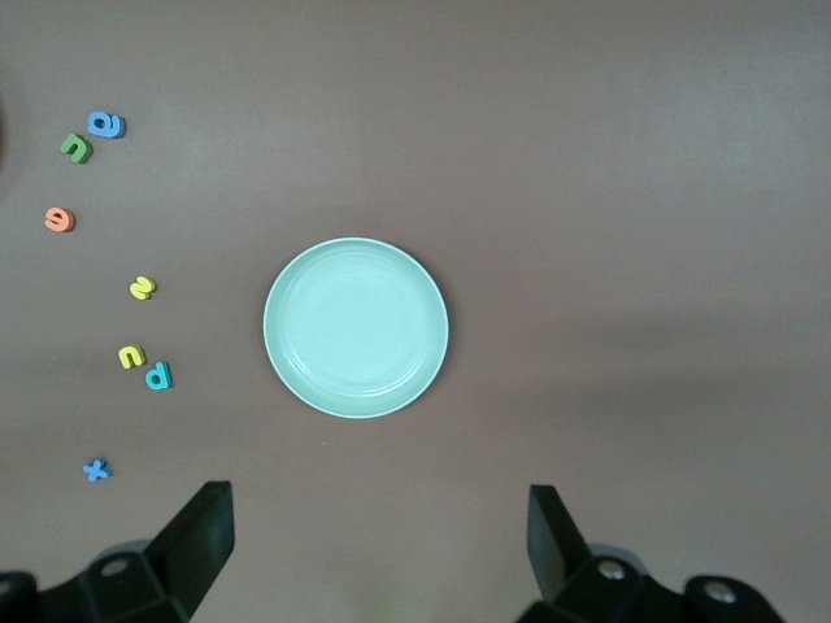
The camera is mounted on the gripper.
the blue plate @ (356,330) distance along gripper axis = 39.7 cm.
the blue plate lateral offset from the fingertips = Left 5.5 cm.
